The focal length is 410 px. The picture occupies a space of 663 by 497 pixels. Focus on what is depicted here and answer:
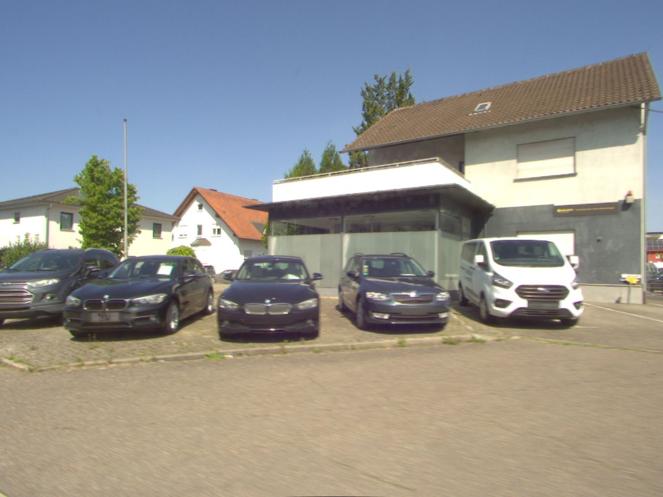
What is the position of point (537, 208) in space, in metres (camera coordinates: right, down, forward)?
(7.76, -1.46, 15.31)

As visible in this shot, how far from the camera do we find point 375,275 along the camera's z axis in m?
9.77

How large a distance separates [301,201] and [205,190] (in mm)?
35034

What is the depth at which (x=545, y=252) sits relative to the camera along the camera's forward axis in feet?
33.6

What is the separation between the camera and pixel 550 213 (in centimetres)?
1503

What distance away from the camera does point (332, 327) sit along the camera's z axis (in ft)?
27.5

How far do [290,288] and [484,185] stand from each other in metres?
12.0

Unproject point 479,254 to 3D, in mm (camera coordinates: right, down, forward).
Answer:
(3808, 145, 10436)

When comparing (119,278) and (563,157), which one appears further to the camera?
(563,157)

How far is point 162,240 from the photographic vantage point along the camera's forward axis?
120 feet

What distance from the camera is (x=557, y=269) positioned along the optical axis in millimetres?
8687

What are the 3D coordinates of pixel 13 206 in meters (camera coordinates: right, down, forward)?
(-23.47, -2.96, 30.15)

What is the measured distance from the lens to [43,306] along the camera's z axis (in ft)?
26.0

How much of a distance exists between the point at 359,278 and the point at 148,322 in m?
4.14

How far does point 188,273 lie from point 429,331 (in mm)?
4979

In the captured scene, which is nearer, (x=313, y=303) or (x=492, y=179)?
(x=313, y=303)

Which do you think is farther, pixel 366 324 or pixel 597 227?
pixel 597 227

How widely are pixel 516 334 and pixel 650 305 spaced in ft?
30.1

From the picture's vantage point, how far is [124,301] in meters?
6.83

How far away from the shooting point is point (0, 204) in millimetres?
32373

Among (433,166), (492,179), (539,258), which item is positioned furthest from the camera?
(492,179)

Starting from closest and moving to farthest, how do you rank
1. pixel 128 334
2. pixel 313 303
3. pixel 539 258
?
pixel 313 303
pixel 128 334
pixel 539 258

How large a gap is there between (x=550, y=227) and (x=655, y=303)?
4639 mm
